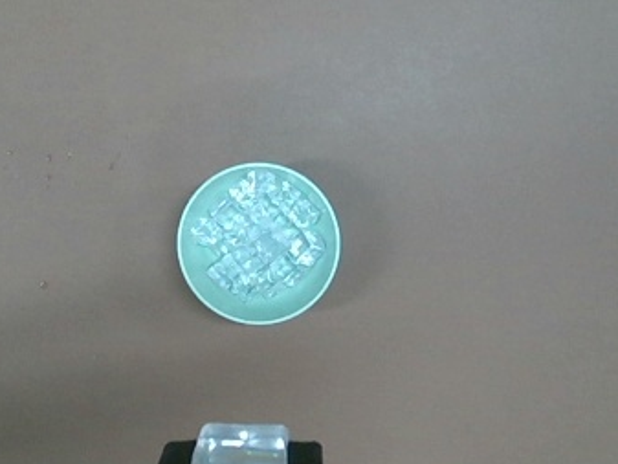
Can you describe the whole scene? A pale green bowl holding a pile of clear, shiny cubes rests on a plain brownish-grey surface. At the bottom edge, part of a gripper is visible, with a translucent piece between two black parts. A few tiny specks are scattered on the surface to the left of the bowl.
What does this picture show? A round pale green bowl filled with clear, ice-like cubes sits on a plain brownish surface, seen from above.
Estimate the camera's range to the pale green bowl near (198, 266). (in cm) 60.4
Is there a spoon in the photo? No, there is no spoon.
